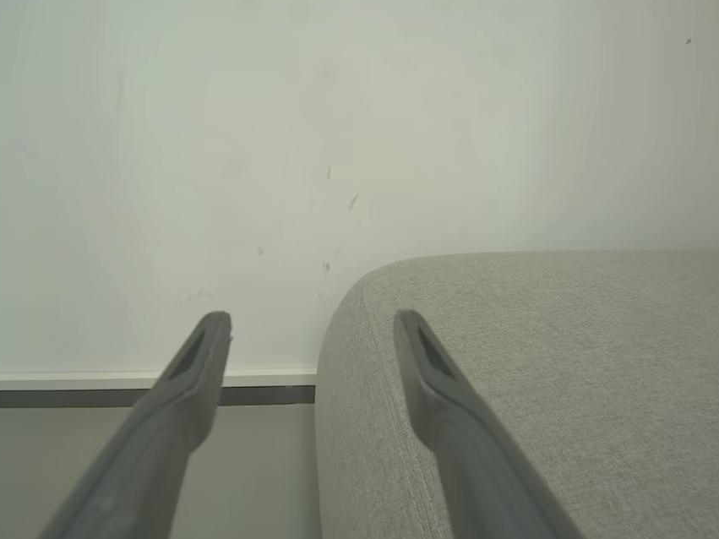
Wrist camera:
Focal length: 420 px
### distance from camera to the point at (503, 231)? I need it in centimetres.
55.6cm

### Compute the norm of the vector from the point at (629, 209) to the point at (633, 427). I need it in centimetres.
44.3cm

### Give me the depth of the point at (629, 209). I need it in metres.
0.562m

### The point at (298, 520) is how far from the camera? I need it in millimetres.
472mm

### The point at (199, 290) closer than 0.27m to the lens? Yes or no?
no

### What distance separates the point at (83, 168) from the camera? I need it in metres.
0.457m

